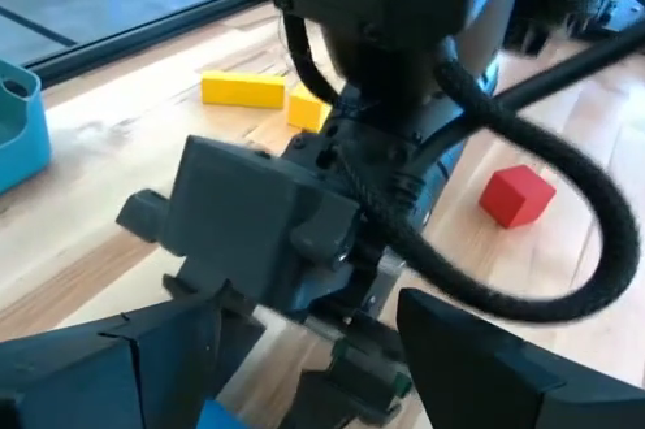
(1) How far are the tips of the gripper jaws from the yellow block seen at (255, 90) (inches)?
Solution: 12.1 in
(2) How far is the red cube beyond where the jaws currently end, along the gripper axis (inches)?
Solution: 7.0 in
(3) Is the gripper more to the left than the red cube is? (yes/no)
Solution: yes
